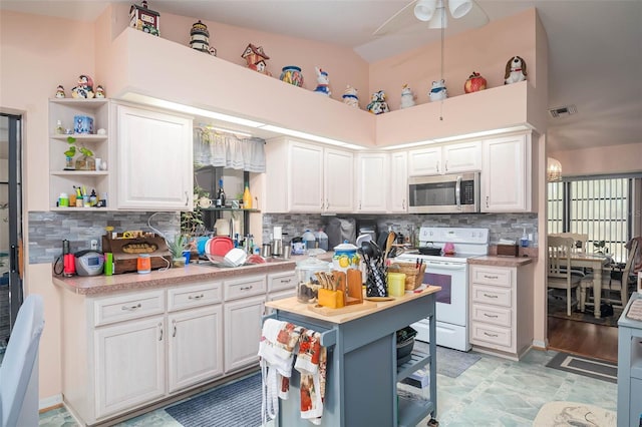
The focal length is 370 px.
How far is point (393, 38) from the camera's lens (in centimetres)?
435

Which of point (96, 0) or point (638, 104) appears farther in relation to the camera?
point (638, 104)

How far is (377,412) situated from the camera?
2006 mm

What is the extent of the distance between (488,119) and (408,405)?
8.91ft

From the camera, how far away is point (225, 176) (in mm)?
3893

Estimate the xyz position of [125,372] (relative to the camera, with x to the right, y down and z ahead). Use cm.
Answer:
(-126, 102, 240)

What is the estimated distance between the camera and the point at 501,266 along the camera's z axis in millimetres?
3541

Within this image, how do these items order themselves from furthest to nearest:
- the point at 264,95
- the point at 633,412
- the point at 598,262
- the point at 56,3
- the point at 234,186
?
the point at 598,262, the point at 234,186, the point at 264,95, the point at 56,3, the point at 633,412

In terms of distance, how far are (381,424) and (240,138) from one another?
2.89 meters

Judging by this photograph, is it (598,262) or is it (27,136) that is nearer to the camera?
(27,136)

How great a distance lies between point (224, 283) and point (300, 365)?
1.34m

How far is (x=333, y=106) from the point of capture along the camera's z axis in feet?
13.3

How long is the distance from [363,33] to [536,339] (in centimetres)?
374

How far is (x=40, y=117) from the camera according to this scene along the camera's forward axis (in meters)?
2.64

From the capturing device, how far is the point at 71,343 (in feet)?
8.30

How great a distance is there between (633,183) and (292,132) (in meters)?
6.69

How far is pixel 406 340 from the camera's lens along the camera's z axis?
232 centimetres

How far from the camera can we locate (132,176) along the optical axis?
273cm

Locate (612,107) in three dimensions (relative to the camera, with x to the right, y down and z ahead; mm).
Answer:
(4177, -1517, 5340)

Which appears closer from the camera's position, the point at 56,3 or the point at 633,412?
the point at 633,412

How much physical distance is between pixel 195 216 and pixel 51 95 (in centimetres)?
145

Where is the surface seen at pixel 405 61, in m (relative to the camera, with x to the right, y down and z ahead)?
(1.07, -1.91, 4.69)

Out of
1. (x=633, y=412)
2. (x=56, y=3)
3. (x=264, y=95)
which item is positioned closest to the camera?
(x=633, y=412)
